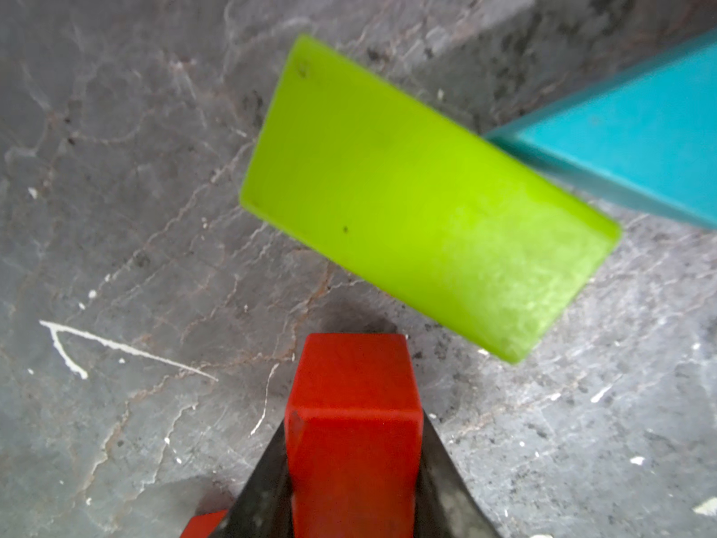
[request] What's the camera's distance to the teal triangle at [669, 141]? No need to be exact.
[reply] About 44 millimeters.
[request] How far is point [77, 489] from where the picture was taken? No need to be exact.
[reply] About 137 millimeters.
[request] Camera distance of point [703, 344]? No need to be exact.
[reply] Close to 82 millimeters.
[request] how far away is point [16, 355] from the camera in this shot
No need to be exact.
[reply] Around 117 millimeters.
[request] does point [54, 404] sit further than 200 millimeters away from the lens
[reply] no
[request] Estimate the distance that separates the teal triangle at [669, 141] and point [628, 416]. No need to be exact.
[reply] About 82 millimeters, straight-line.
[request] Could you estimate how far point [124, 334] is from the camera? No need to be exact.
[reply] It's roughly 106 millimeters from the lens.
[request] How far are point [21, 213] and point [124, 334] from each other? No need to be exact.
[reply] It comes to 48 millimeters.
